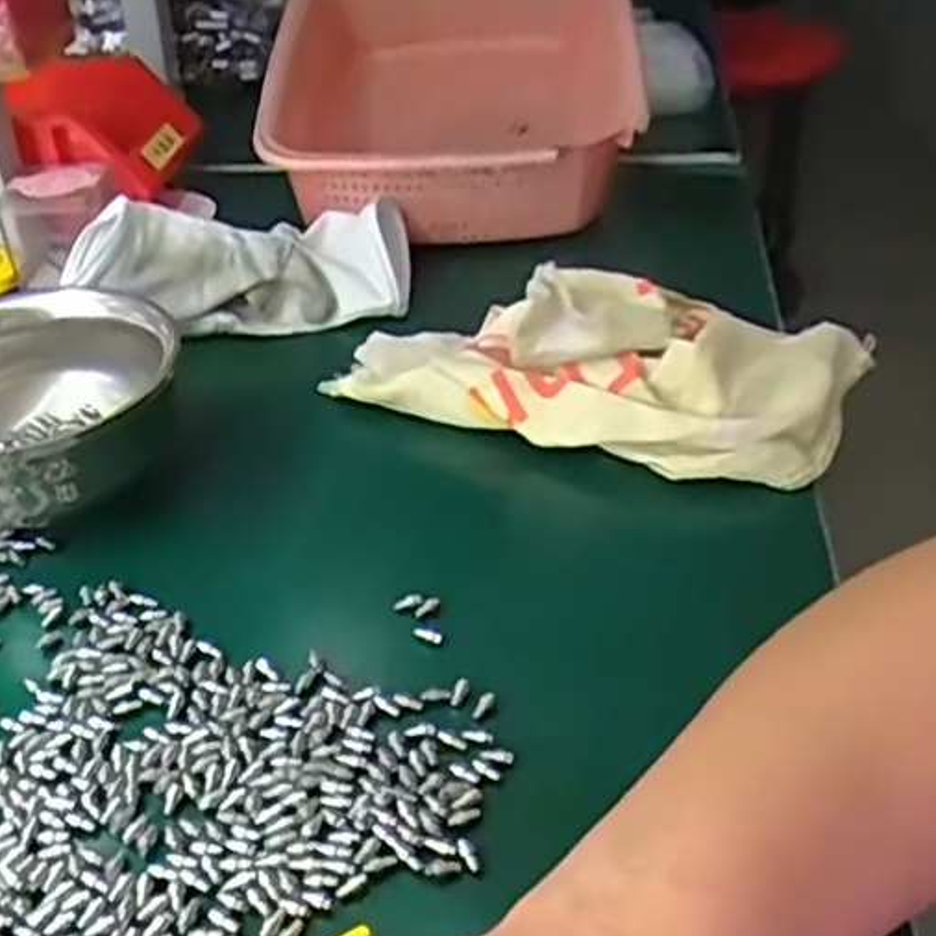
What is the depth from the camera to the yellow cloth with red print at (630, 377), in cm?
46.2
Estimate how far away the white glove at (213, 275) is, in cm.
56.5
